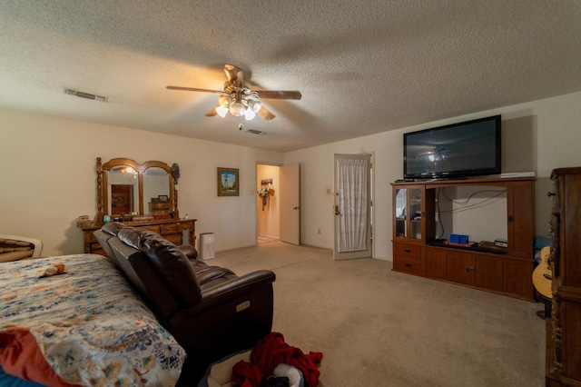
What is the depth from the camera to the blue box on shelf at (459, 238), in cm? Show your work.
Opposite edges: (449, 238), (468, 239)
Real size across the view: about 26.0 cm
Size in the image = sqrt((468 - 449)^2 + (239 - 238)^2) = 19 px
Focal length: about 230 px
Depth = focal length * real size / size in the image = 230 * 26.0 / 19 = 314.7 cm
